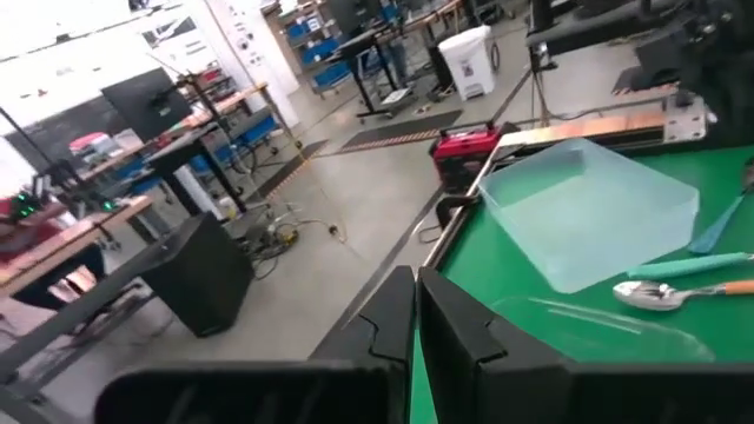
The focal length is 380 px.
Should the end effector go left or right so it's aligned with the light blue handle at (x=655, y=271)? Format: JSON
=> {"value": "right"}
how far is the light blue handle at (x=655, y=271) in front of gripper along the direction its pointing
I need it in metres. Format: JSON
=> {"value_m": 0.282}
